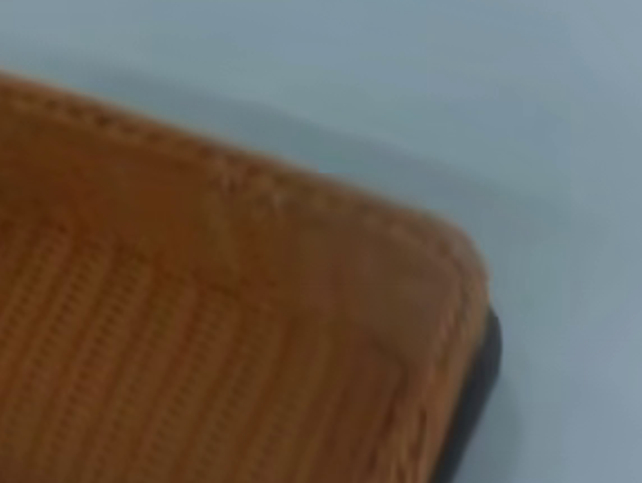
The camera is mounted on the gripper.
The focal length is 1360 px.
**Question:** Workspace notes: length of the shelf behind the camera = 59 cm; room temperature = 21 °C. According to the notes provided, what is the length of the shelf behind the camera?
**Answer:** The shelf behind the camera is 59 cm long.

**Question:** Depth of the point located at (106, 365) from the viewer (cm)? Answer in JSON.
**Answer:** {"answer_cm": 62.7}

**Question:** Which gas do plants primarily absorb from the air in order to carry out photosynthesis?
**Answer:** Carbon dioxide

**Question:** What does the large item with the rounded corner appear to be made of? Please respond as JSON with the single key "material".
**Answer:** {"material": "possibly leather or a similar material"}

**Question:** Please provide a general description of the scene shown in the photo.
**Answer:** The photo is a slightly blurry close-up of a brown object with a rounded corner, a raised border and a ribbed, textured inner area. A dark part is visible beside its right edge. The object lies against a plain, pale blue-grey background.

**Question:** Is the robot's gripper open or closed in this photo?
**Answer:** Cannot be determined from this view.

